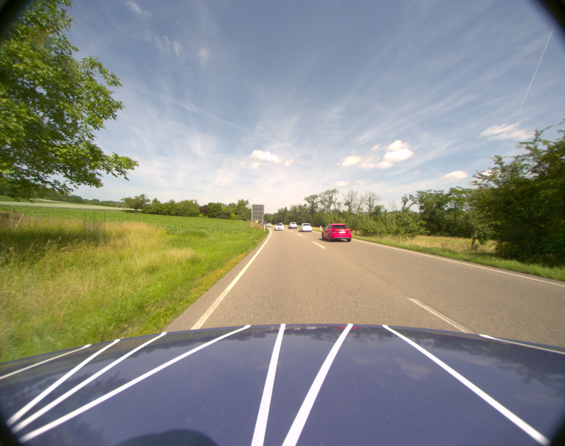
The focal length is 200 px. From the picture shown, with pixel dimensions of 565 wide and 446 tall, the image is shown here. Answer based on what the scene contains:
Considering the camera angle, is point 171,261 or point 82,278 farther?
point 171,261

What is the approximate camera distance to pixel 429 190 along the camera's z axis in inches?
2649

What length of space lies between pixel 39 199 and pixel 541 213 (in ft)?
62.9

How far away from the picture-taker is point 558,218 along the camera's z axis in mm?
7370

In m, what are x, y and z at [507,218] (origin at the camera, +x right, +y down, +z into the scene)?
(9.88, -0.28, 8.75)

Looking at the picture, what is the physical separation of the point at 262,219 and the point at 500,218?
34.7 metres

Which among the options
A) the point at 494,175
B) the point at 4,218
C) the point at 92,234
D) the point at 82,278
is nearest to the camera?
the point at 82,278

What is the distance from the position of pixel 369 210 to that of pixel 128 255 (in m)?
81.2

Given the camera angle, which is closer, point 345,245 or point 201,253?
point 201,253

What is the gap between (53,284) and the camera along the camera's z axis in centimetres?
474

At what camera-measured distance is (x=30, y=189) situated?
25.8 ft

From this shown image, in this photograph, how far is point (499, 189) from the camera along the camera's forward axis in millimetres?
9624

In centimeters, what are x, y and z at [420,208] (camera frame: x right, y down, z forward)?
(4735, -560, 6863)

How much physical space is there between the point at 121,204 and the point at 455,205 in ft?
374

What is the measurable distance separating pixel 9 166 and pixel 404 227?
31.8 metres

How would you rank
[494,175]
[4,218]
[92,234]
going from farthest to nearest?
[4,218] → [92,234] → [494,175]

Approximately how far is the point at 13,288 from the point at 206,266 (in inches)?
176

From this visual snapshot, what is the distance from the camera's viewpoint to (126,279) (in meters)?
5.85

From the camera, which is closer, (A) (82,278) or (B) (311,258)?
(A) (82,278)

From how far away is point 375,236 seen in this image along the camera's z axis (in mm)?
22513

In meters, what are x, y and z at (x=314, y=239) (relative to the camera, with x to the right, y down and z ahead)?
(2.97, 1.38, 19.19)

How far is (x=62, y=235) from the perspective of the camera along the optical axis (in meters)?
11.1

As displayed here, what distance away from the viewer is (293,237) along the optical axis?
2143 cm
